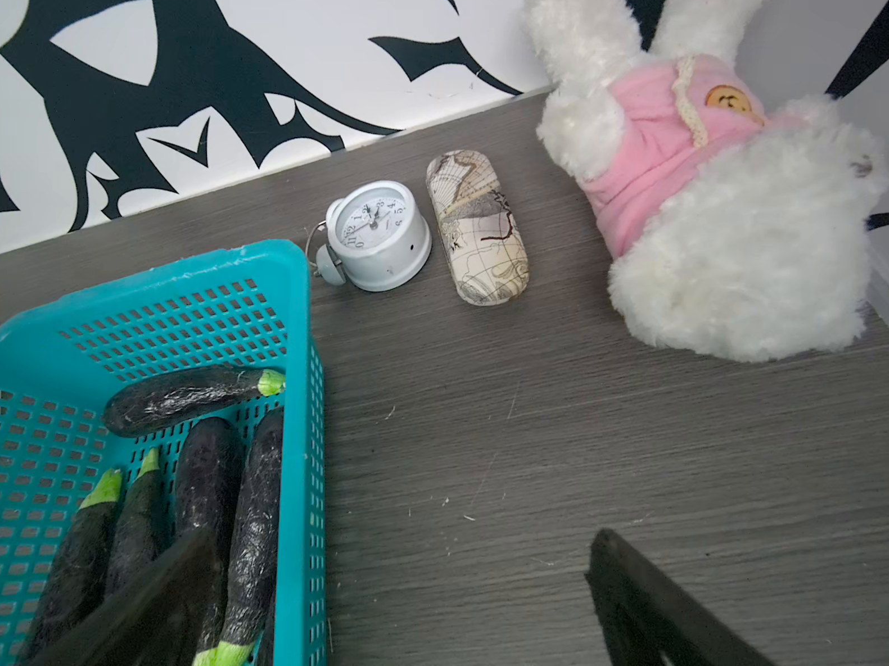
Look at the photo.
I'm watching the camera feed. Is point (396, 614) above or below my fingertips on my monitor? below
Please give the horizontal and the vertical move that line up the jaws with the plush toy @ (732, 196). right: 6.5 inches, then up: 2.3 inches
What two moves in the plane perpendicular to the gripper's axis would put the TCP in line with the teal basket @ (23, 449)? left: 11.4 inches, then down: 4.4 inches
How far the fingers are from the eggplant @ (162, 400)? about 11.2 inches
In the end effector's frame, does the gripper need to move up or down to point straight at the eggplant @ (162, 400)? down
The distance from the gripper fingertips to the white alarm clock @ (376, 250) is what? about 9.4 inches
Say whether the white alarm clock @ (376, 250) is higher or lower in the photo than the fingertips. higher
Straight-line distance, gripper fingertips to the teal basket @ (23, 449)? about 13.6 inches
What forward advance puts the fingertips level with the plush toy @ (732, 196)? about 5.6 inches
